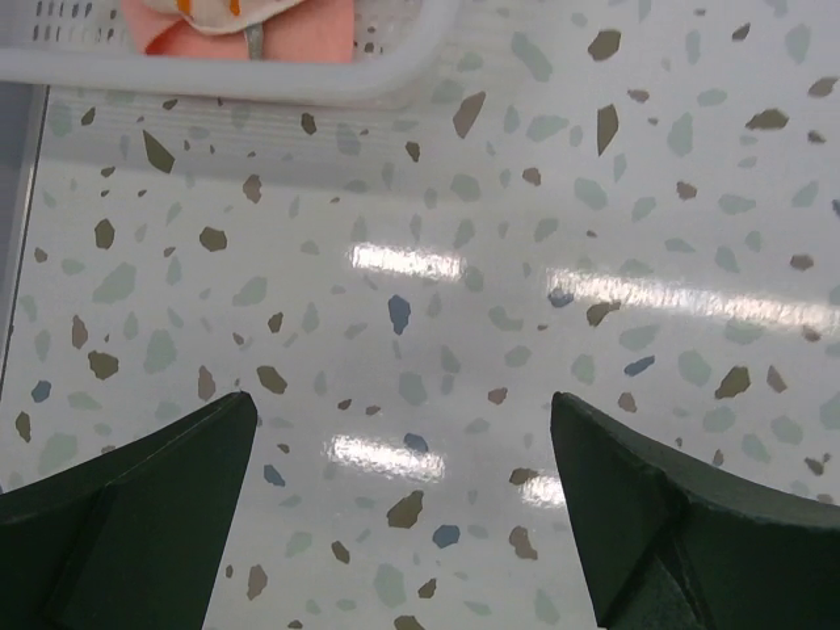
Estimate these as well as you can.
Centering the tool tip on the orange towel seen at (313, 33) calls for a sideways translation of 55 mm to the left.
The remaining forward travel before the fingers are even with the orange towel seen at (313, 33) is 230 mm.
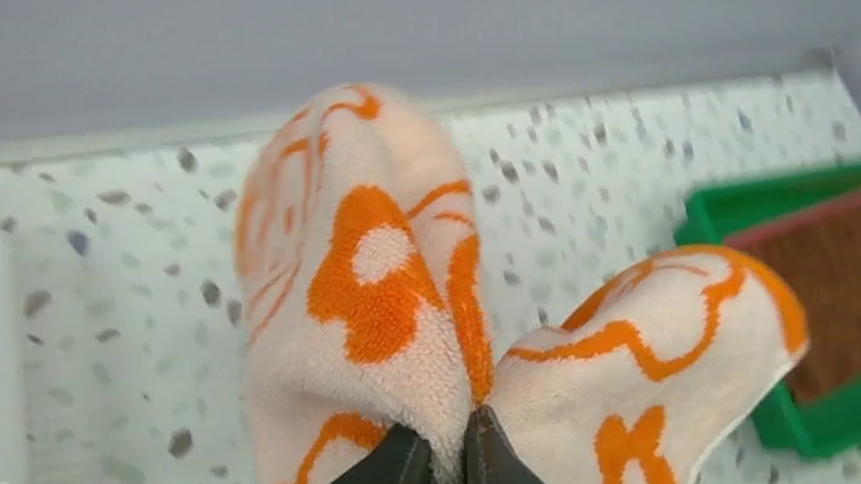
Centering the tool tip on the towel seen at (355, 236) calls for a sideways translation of 21 mm to the left.
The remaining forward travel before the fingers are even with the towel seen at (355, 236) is 25 mm.
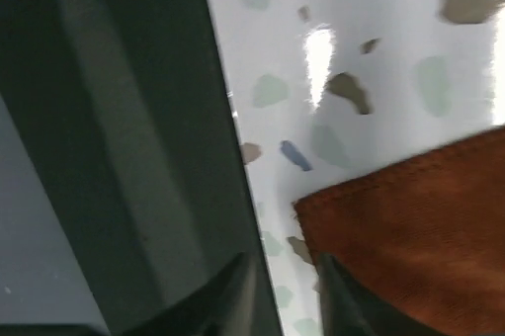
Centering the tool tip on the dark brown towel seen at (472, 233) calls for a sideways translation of 75 mm to the right.
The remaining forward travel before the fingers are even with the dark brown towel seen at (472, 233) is 12 mm.
